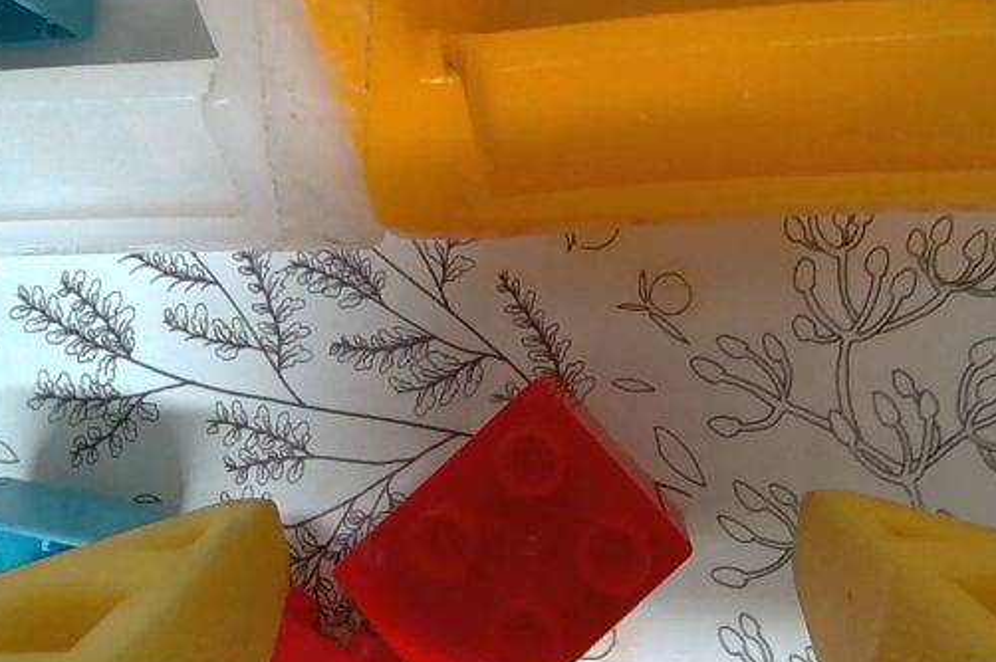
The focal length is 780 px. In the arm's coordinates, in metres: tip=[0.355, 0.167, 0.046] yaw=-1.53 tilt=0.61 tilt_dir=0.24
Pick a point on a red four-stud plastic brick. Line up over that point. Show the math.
Red four-stud plastic brick: pixel (516, 557)
Spot straight below the gripper: (552, 512)
Offset right in the picture ≈ -0.005 m
Offset up in the picture ≈ -0.006 m
Picture right, in the arm's axes = (cos(yaw), sin(yaw)) = (cos(-1.53), sin(-1.53)) = (0.041, -0.999)
Picture up, in the arm's axes = (-sin(yaw), cos(yaw)) = (0.999, 0.041)
Move = offset right × picture right + offset up × picture up = -0.005 × (0.041, -0.999) + (-0.006) × (0.999, 0.041) = (-0.006, 0.005) m
New position = tip + move = (0.355, 0.167) + (-0.006, 0.005) = (0.349, 0.172) m
Length of the move = √((-0.006)² + 0.005²) = 0.008 m
Lined up before the move (within 0.02 m)? 0.008 < 0.02, so yes
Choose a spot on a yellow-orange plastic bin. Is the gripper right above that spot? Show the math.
Yellow-orange plastic bin: pixel (784, 119)
Spot straight below the gripper: (552, 512)
Offset right in the picture ≈ 0.030 m
Offset up in the picture ≈ 0.047 m
Picture right, in the arm's axes = (cos(yaw), sin(yaw)) = (cos(-1.53), sin(-1.53)) = (0.041, -0.999)
Picture up, in the arm's axes = (-sin(yaw), cos(yaw)) = (0.999, 0.041)
Move = offset right × picture right + offset up × picture up = 0.030 × (0.041, -0.999) + 0.047 × (0.999, 0.041) = (0.048, -0.028) m
New position = tip + move = (0.355, 0.167) + (0.048, -0.028) = (0.403, 0.139) m
Length of the move = √(0.048² + (-0.028)²) = 0.056 m
Lined up (within 0.02 m)? 0.056 ≥ 0.02, so no
